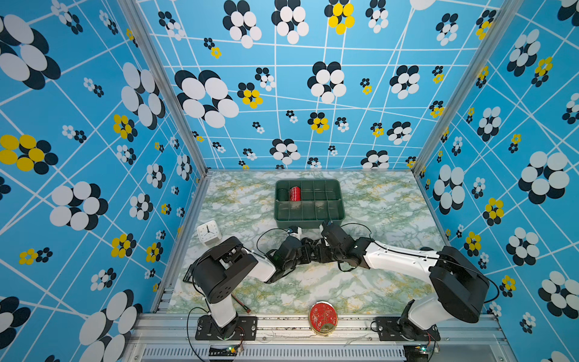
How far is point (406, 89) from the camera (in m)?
0.92
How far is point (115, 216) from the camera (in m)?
0.68
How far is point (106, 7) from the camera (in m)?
0.63
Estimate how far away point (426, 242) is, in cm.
95.9
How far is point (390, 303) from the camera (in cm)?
80.3
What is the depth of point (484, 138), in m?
0.83
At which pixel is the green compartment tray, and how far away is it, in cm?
(294, 201), 103.1 cm
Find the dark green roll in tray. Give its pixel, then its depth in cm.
(283, 193), 104.9 cm
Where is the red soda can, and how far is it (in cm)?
(296, 193), 104.9 cm
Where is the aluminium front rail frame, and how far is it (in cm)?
(162, 337), 74.0 cm
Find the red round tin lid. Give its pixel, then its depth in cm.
(324, 318), 74.0 cm
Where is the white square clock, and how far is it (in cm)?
(207, 232), 95.7 cm
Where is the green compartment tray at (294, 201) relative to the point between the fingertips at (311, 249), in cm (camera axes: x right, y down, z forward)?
-7.2, -19.7, 10.8
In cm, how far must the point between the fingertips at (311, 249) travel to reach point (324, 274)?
11.0
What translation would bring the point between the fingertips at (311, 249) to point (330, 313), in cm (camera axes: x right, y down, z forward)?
5.0, 16.9, -17.6
